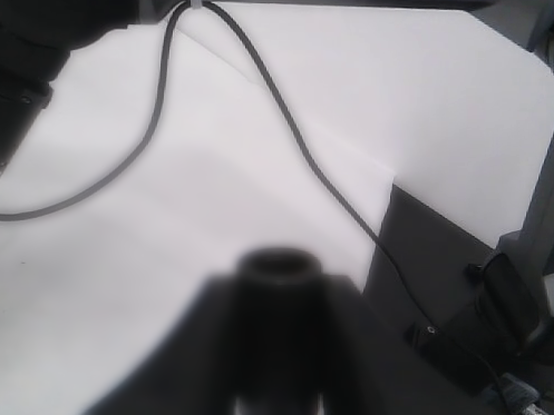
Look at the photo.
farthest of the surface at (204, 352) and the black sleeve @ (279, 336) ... the black sleeve @ (279, 336)
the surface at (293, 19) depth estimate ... 75 cm
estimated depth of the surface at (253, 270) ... 11 cm
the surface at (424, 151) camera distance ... 79 cm
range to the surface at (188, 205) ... 57 cm
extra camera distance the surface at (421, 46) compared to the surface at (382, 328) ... 62 cm
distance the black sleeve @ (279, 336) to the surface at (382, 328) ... 2 cm
